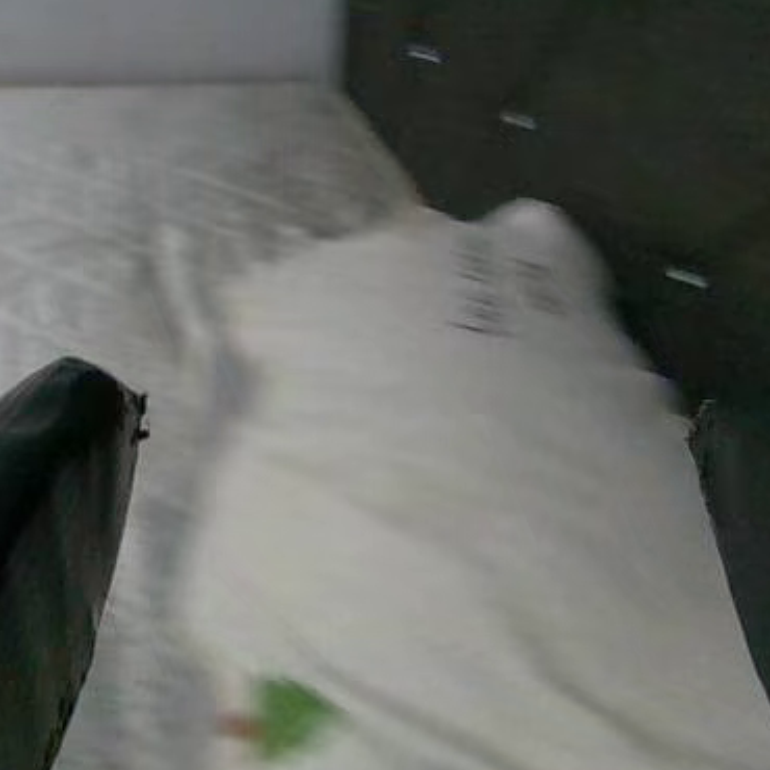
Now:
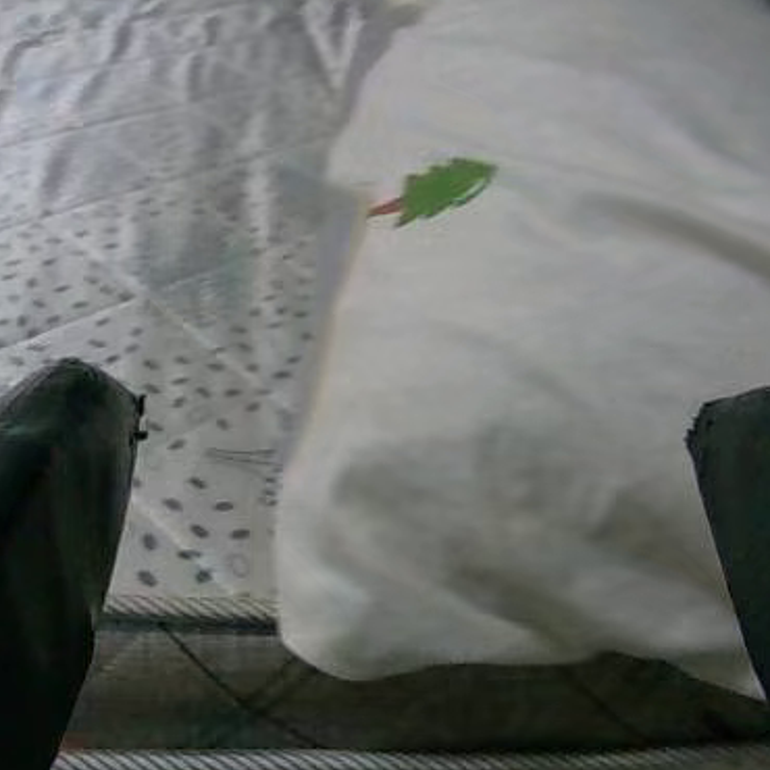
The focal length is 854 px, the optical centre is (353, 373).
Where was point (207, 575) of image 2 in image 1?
out of view
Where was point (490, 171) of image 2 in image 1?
[340, 697]
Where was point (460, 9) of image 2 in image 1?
[299, 400]
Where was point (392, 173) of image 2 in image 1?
[247, 662]
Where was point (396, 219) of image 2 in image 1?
[254, 746]
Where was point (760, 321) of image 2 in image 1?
out of view
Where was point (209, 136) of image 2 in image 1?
hidden
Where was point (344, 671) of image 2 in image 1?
out of view
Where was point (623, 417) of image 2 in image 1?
out of view
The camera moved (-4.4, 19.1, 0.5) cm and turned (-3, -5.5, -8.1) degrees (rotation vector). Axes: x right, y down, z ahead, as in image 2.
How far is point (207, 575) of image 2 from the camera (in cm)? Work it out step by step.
Match in image 1: out of view, so can't triangulate
Depth by eye ~ 34.1 cm
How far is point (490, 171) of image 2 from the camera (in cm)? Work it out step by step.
Match in image 1: (340, 697)
Lens distortion: small
Without the rotation = (340, 697) rotated by (3, 5.5, 8.1) degrees = (380, 648)
Parallax in y = 648 - 171 = 477 px
Pixels from centre = 648 - 373 = 275 px
Depth = (focal length * move down - pixels from centre * move ahead) / parallax = (854 * 19.1 - 275 * 0.5) / 477 = (16311.4 - 137.5) / 477 = 16173.9 / 477 = 33.9 cm
